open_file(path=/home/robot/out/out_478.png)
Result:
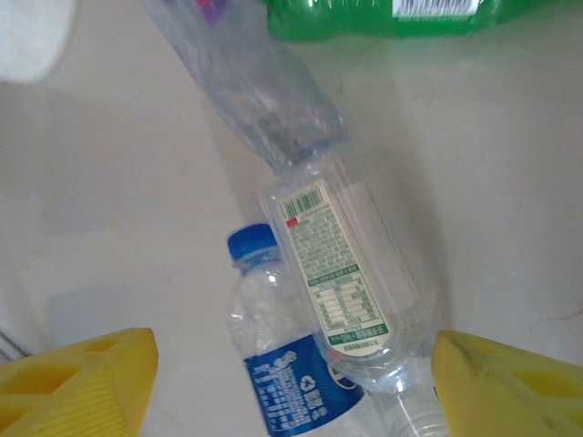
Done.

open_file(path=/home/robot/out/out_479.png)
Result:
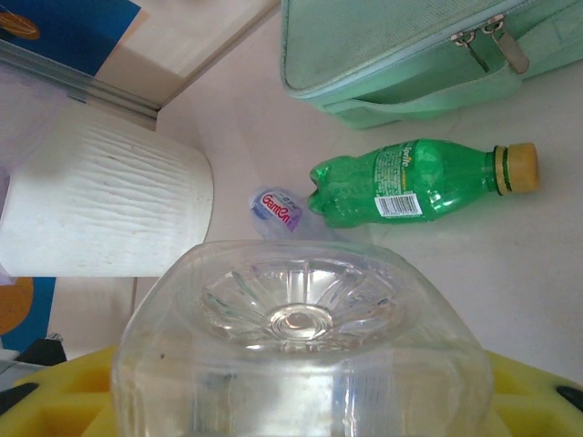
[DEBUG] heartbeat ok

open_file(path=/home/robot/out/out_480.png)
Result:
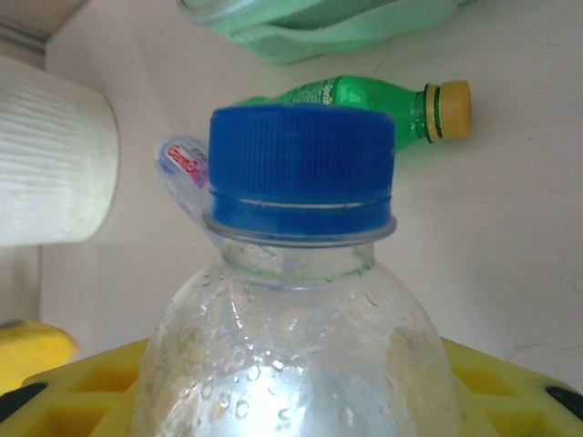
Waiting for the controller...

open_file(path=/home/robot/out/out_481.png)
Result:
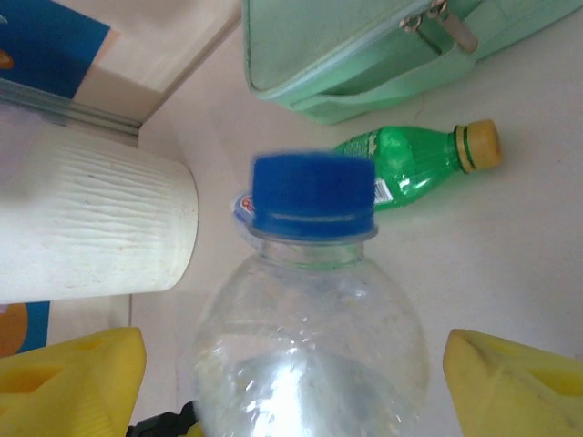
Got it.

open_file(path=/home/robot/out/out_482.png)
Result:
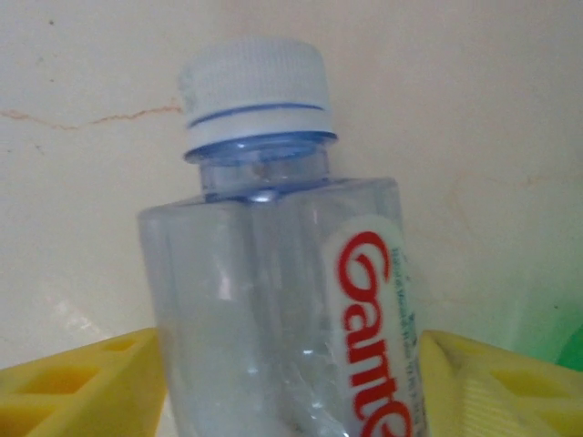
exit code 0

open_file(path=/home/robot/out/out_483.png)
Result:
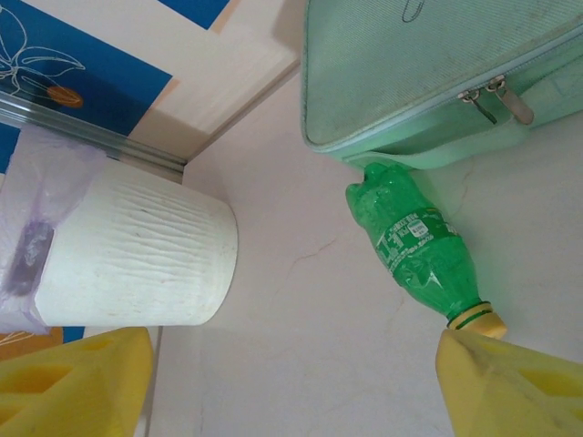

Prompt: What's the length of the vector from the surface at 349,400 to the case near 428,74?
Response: about 11.2 inches

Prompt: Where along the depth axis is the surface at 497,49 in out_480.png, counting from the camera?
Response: about 8.0 inches

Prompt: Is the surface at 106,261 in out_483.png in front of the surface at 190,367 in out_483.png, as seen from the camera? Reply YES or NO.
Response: YES

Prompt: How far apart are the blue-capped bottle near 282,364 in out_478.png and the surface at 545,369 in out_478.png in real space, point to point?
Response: about 5.1 inches

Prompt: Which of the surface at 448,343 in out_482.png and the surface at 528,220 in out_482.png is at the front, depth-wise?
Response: the surface at 448,343 in out_482.png

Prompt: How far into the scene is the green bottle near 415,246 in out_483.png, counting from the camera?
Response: about 10.0 inches

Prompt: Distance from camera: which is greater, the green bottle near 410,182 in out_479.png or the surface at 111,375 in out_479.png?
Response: the green bottle near 410,182 in out_479.png

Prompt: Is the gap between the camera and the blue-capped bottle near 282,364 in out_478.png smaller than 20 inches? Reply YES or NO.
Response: YES

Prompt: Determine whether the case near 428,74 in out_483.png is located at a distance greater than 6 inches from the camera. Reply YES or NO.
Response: YES

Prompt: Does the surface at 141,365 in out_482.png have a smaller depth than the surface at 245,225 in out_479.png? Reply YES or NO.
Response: YES

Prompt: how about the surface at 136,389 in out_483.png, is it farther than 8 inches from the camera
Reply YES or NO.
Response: NO

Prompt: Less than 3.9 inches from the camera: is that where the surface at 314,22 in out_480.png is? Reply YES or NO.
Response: NO

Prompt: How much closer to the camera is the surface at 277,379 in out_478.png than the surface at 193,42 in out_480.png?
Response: 7.7 inches

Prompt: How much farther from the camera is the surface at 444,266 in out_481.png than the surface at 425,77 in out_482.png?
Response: 6.0 inches

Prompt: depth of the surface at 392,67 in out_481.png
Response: about 9.7 inches

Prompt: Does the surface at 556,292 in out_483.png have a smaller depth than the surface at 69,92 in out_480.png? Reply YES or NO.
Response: YES

